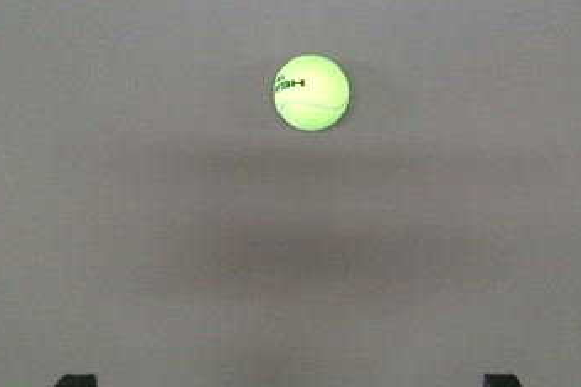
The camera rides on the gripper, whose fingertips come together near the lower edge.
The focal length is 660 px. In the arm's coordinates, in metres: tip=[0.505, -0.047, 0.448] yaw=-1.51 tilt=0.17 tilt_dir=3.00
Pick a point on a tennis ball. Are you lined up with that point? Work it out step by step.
Tennis ball: at (312, 90)
Spot straight below the gripper: (336, 94)
Offset right in the picture ≈ -0.020 m
Offset up in the picture ≈ 0.005 m
Picture right, in the arm's axes = (cos(yaw), sin(yaw)) = (cos(-1.51), sin(-1.51)) = (0.061, -0.998)
Picture up, in the arm's axes = (-sin(yaw), cos(yaw)) = (0.998, 0.061)
Move = offset right × picture right + offset up × picture up = -0.020 × (0.061, -0.998) + 0.005 × (0.998, 0.061) = (0.004, 0.020) m
Target = tip + move = (0.505, -0.047) + (0.004, 0.020) = (0.509, -0.027) m
Length of the move = √(0.004² + 0.020²) = 0.02040 m
Lined up (within 0.02 m)? 0.02040 ≥ 0.02, so no
